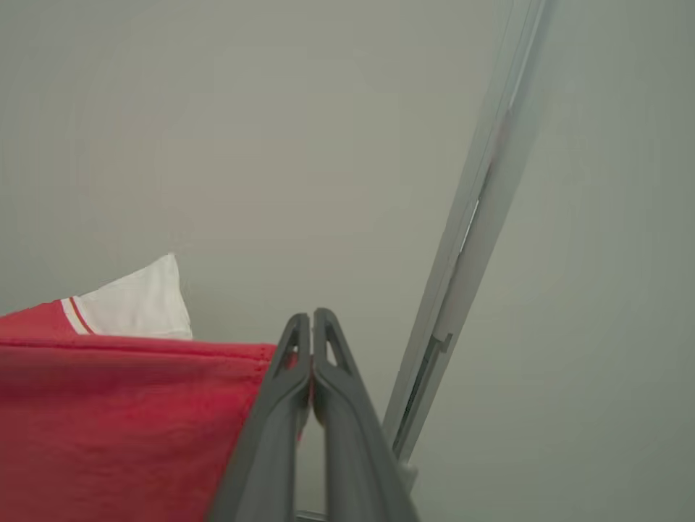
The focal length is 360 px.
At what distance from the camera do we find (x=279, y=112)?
439 mm

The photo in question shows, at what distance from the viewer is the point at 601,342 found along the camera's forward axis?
0.50 meters

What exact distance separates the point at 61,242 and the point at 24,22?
0.948 ft

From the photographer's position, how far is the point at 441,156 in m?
0.45

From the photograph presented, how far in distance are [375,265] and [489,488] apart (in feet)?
1.45

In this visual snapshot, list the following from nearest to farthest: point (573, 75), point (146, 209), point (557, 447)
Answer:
point (573, 75)
point (146, 209)
point (557, 447)

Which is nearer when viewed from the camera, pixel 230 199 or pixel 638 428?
pixel 230 199

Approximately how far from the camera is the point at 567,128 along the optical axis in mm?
434

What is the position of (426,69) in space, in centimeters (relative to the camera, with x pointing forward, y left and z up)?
(42.1, -8.5, 21.1)

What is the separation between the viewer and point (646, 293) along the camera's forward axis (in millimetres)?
480

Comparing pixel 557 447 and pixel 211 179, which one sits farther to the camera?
pixel 557 447

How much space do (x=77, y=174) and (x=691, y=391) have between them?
90.6 cm

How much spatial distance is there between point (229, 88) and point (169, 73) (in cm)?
7.7

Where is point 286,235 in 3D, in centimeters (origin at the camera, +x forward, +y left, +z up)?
(48.4, 8.4, 3.4)

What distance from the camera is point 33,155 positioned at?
1.523 feet

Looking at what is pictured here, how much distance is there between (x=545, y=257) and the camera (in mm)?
476

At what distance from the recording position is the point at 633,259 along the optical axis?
1.539ft

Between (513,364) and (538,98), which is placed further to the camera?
(513,364)

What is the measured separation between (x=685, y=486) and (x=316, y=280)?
25.98 inches

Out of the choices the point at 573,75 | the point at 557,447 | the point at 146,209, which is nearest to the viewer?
the point at 573,75

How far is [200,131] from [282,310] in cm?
26.3

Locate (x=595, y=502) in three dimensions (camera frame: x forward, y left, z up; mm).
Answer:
(590, -410, -399)

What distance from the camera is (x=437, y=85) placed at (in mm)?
425
